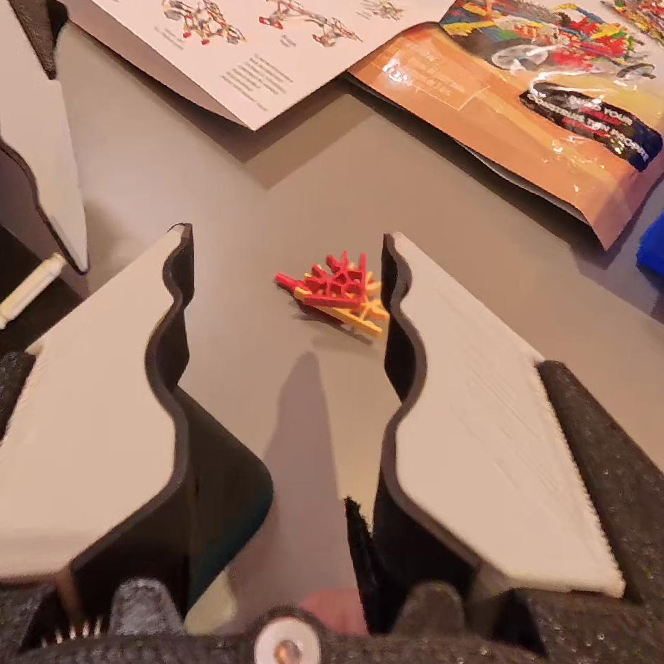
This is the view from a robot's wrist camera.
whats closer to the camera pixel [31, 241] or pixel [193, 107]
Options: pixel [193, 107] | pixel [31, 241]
pixel [31, 241]
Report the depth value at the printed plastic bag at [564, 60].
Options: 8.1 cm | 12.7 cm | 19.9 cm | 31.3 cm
31.3 cm
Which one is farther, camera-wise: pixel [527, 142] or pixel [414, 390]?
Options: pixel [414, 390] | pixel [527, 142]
pixel [527, 142]
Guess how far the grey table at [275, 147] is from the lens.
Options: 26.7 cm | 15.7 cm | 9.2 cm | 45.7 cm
26.7 cm
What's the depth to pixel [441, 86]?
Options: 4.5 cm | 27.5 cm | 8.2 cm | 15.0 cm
27.5 cm
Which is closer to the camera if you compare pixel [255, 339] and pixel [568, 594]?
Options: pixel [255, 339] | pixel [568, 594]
pixel [568, 594]
